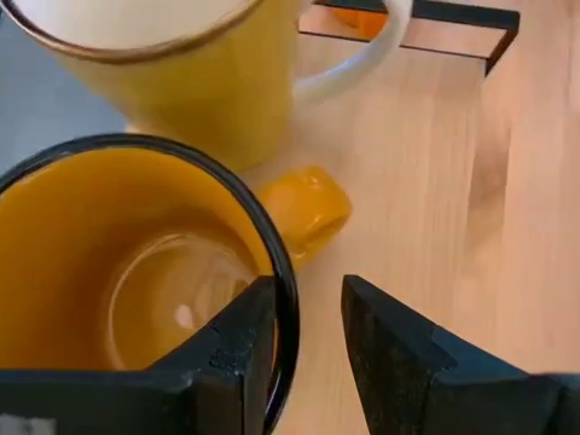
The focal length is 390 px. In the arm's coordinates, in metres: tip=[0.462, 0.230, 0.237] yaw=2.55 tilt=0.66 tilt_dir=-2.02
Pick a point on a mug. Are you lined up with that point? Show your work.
Mug: pixel (196, 83)
Spot straight below the gripper: (312, 313)
Offset right in the image: about -0.034 m
Offset up in the image: about 0.067 m
Image right, in the arm's axes = (cos(yaw), sin(yaw)) = (cos(2.55), sin(2.55)) = (-0.830, 0.558)
Image up, in the arm's axes = (-sin(yaw), cos(yaw)) = (-0.558, -0.830)
Move = offset right * image right + offset up * image up = -0.034 * (-0.830, 0.558) + 0.067 * (-0.558, -0.830) = (-0.009, -0.075) m
New position = tip + move = (0.462, 0.230) + (-0.009, -0.075) = (0.453, 0.155) m
Distance to move = sqrt((-0.009)^2 + (-0.075)^2) = 0.076 m
Lined up (within 0.02 m)? 0.076 >= 0.02, so no
